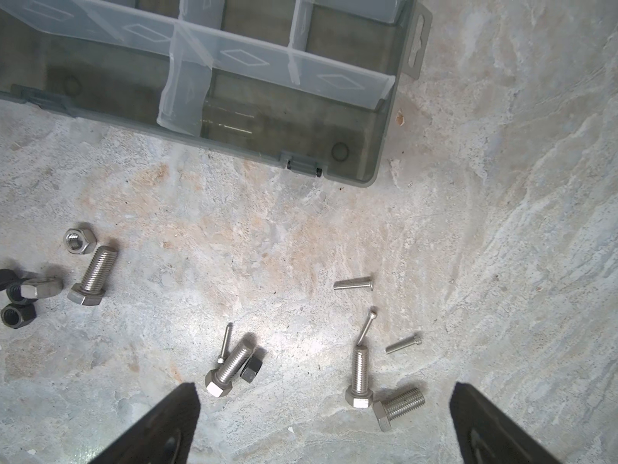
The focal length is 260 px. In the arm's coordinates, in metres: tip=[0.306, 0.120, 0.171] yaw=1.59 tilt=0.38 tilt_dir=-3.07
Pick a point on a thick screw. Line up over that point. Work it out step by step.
Thick screw: pixel (388, 410)
Where the gripper would land: (323, 289)
Offset right in the picture ≈ 0.062 m
Offset up in the picture ≈ -0.107 m
Picture right, in the arm's axes = (cos(yaw), sin(yaw)) = (cos(1.59), sin(1.59)) = (-0.019, 1.000)
Picture up, in the arm's axes = (-sin(yaw), cos(yaw)) = (-1.000, -0.019)
Move = offset right × picture right + offset up × picture up = 0.062 × (-0.019, 1.000) + (-0.107) × (-1.000, -0.019) = (0.106, 0.064) m
New position = tip + move = (0.306, 0.120) + (0.106, 0.064) = (0.412, 0.184) m
Length of the move = √(0.106² + 0.064²) = 0.124 m
Lined up before the move (within 0.02 m)? 0.124 ≥ 0.02, so no
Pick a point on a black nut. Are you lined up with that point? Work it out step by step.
Black nut: pixel (17, 314)
Where the gripper would land: (323, 289)
Offset right in the picture ≈ -0.295 m
Offset up in the picture ≈ -0.018 m
Picture right, in the arm's axes = (cos(yaw), sin(yaw)) = (cos(1.59), sin(1.59)) = (-0.019, 1.000)
Picture up, in the arm's axes = (-sin(yaw), cos(yaw)) = (-1.000, -0.019)
Move = offset right × picture right + offset up × picture up = -0.295 × (-0.019, 1.000) + (-0.018) × (-1.000, -0.019) = (0.024, -0.295) m
New position = tip + move = (0.306, 0.120) + (0.024, -0.295) = (0.330, -0.175) m
Length of the move = √(0.024² + (-0.295)²) = 0.296 m
Lined up (within 0.02 m)? 0.296 ≥ 0.02, so no
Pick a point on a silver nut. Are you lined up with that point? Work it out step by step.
Silver nut: pixel (79, 239)
Where the gripper would land: (323, 289)
Offset right in the picture ≈ -0.230 m
Offset up in the picture ≈ 0.048 m
Picture right, in the arm's axes = (cos(yaw), sin(yaw)) = (cos(1.59), sin(1.59)) = (-0.019, 1.000)
Picture up, in the arm's axes = (-sin(yaw), cos(yaw)) = (-1.000, -0.019)
Move = offset right × picture right + offset up × picture up = -0.230 × (-0.019, 1.000) + 0.048 × (-1.000, -0.019) = (-0.044, -0.231) m
New position = tip + move = (0.306, 0.120) + (-0.044, -0.231) = (0.262, -0.111) m
Length of the move = √((-0.044)² + (-0.231)²) = 0.235 m
Lined up (within 0.02 m)? 0.235 ≥ 0.02, so no
